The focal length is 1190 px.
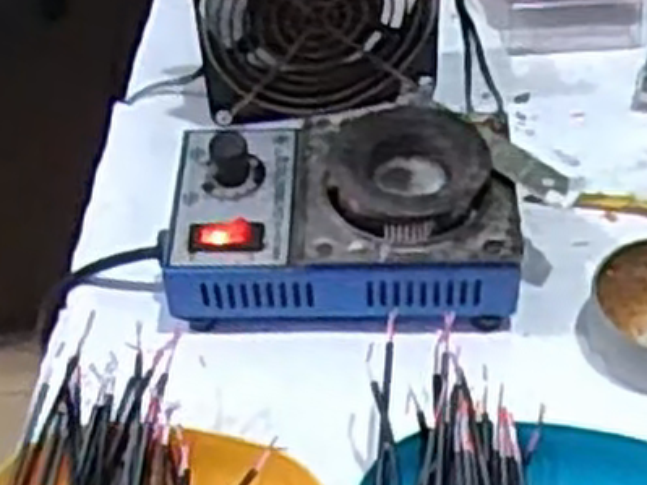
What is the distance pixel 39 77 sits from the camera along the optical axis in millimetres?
862

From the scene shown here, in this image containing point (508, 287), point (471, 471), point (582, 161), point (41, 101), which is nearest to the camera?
point (471, 471)

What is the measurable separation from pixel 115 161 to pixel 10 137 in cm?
35.5

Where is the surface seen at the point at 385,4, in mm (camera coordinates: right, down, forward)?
(31, -120, 605)

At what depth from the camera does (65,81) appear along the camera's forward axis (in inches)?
34.13

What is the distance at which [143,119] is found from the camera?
62.1 cm

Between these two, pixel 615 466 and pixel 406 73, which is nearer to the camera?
pixel 615 466

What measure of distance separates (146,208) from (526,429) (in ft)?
0.695

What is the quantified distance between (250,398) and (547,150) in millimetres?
204

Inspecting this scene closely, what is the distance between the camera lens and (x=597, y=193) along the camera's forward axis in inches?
22.48

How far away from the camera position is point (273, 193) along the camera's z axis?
1.722 feet

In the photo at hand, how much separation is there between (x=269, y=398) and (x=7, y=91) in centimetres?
47.1

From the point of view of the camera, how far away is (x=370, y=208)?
49.3cm

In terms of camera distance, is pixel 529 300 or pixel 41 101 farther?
pixel 41 101

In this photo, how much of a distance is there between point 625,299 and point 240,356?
0.548 feet

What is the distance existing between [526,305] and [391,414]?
0.108 meters

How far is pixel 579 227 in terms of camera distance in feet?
1.818

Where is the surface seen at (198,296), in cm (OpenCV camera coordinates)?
(-5.3, 2.3, 50.4)

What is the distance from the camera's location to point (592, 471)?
0.445m

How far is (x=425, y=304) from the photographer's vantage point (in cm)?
49.7

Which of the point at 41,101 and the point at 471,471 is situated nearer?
the point at 471,471

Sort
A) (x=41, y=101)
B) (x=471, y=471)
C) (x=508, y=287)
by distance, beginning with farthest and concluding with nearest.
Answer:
1. (x=41, y=101)
2. (x=508, y=287)
3. (x=471, y=471)

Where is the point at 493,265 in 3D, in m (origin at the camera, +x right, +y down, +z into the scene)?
(0.070, 0.009, 0.491)
